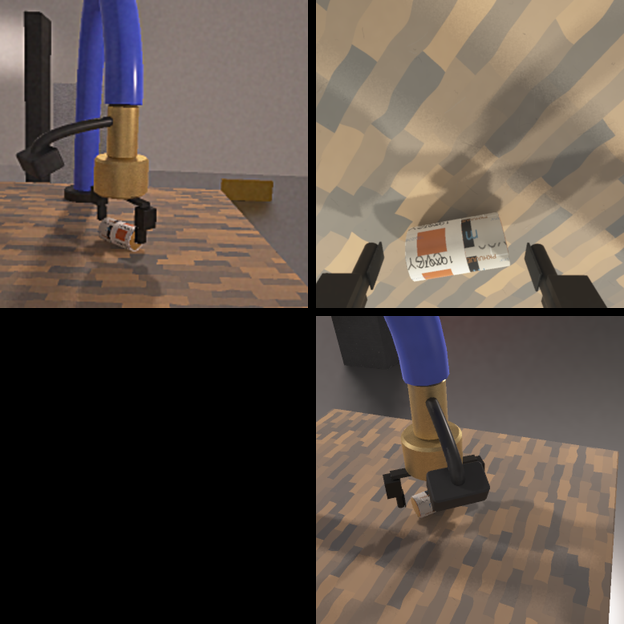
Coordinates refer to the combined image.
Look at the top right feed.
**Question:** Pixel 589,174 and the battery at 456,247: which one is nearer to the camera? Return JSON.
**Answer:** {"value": "battery at 456,247"}

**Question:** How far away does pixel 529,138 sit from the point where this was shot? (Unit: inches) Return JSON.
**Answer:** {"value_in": 5.2}

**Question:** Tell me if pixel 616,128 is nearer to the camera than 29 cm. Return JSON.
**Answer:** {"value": true}

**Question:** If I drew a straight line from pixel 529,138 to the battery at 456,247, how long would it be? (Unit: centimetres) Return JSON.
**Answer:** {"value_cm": 7.8}

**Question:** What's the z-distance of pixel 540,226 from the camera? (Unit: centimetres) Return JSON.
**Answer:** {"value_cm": 16.3}

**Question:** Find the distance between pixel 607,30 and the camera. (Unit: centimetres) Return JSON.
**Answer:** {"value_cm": 11.2}

